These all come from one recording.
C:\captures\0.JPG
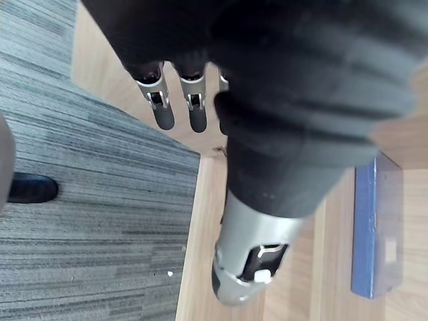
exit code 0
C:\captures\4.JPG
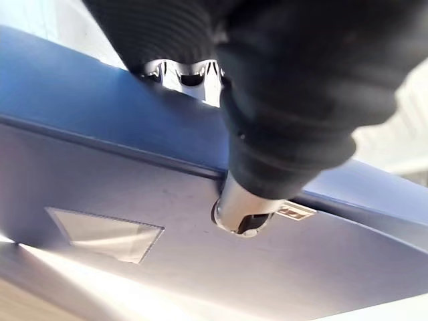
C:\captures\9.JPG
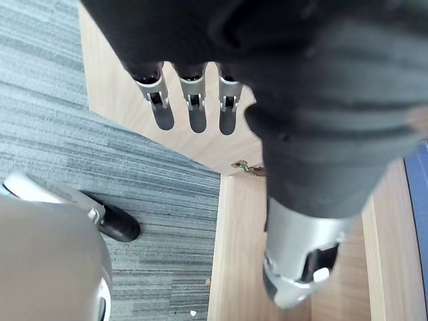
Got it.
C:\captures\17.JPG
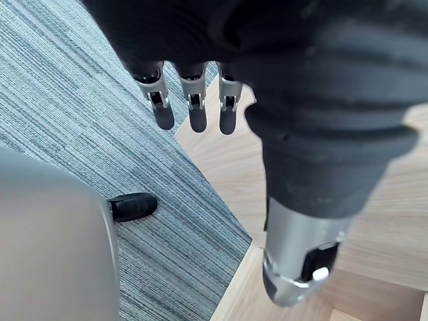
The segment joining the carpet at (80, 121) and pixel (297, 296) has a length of 24.8 in.
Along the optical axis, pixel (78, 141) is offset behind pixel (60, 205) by 12.9 in.
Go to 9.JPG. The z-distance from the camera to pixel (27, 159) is 19.0 in.
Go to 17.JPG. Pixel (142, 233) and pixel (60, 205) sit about 15.1 in from each other.
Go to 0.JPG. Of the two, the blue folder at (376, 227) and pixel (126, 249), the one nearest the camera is the blue folder at (376, 227).
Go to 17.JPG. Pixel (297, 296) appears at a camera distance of 2.8 in.
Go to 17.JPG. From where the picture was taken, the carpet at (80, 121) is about 21.1 in away.
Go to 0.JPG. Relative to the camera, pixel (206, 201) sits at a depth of 27.4 in.
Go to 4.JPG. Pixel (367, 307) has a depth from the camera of 9.2 in.
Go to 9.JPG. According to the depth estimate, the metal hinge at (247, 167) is 22.4 in from the camera.
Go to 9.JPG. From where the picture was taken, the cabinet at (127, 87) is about 15.5 in away.
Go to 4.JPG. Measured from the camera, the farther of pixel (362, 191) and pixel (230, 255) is pixel (230, 255).
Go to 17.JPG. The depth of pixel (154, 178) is 23.3 in.
